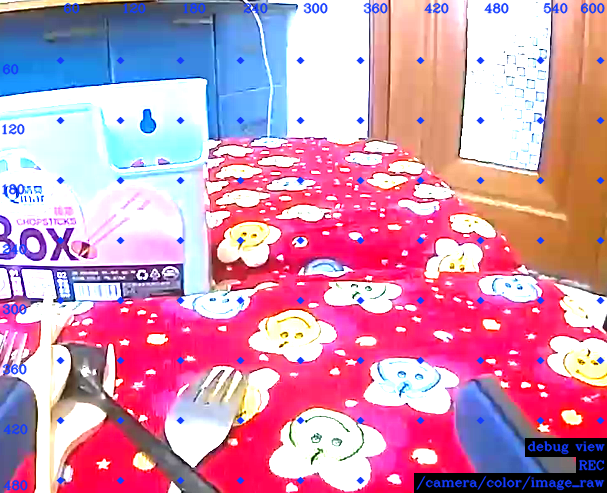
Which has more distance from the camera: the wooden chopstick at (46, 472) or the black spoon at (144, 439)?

black spoon

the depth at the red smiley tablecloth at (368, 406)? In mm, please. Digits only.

185

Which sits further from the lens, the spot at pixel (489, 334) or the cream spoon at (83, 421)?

spot at pixel (489, 334)

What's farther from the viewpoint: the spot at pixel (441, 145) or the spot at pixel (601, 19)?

spot at pixel (441, 145)

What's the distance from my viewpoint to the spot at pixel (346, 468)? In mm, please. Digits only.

157

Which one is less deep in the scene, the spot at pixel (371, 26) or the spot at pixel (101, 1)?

spot at pixel (101, 1)

